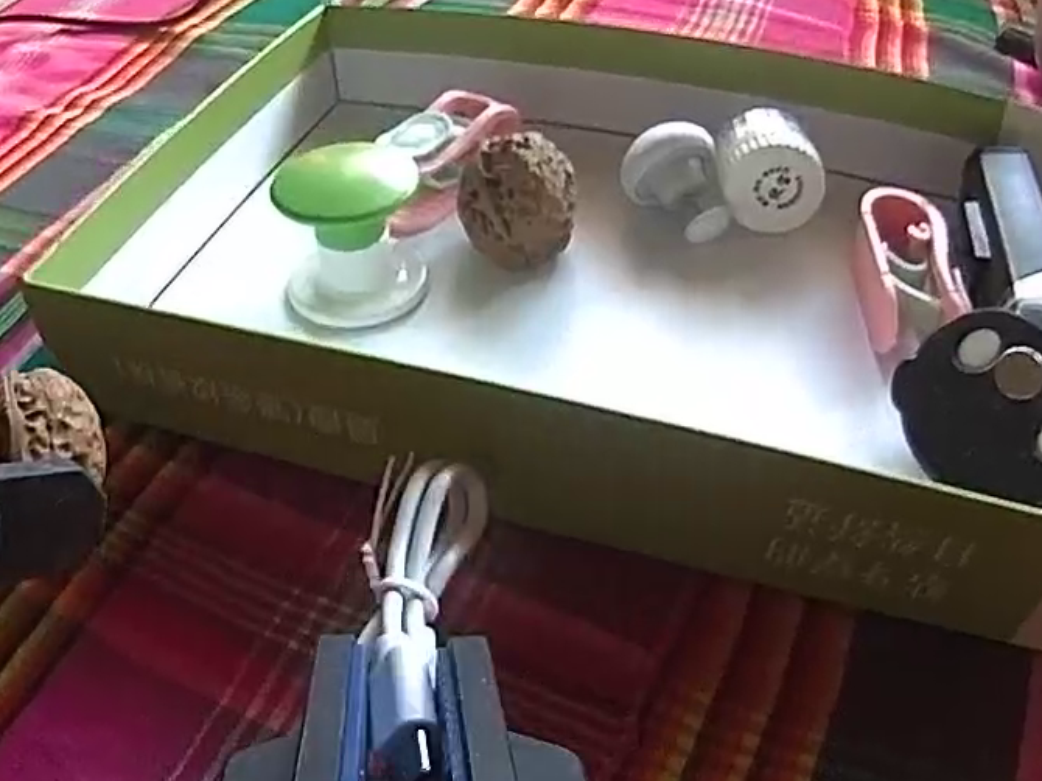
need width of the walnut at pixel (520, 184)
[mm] 27
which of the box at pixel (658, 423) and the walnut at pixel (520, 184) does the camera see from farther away walnut
